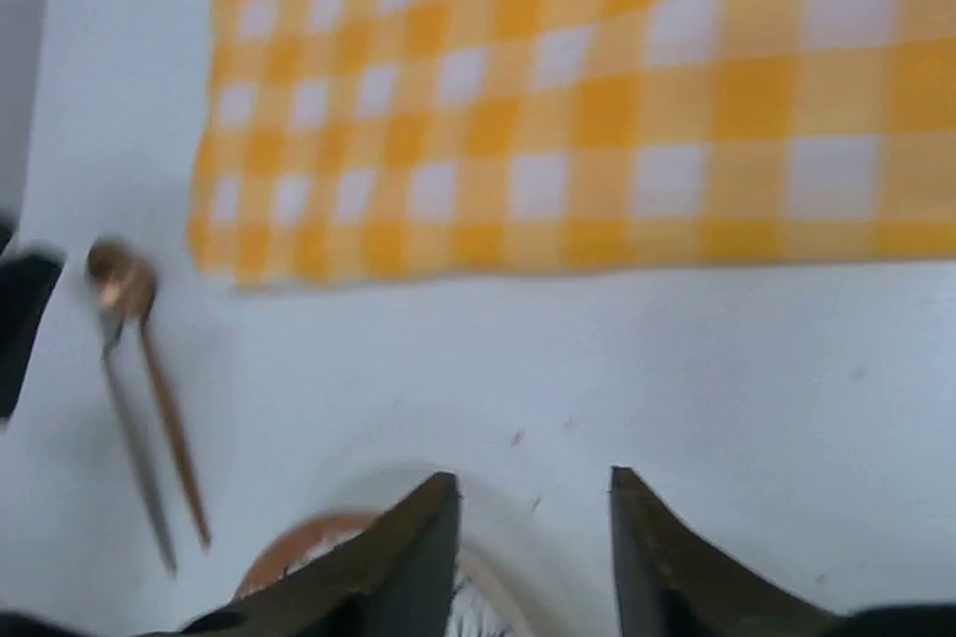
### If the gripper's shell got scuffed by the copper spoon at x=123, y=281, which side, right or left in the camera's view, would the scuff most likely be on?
left

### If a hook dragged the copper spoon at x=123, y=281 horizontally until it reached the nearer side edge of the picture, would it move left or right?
left

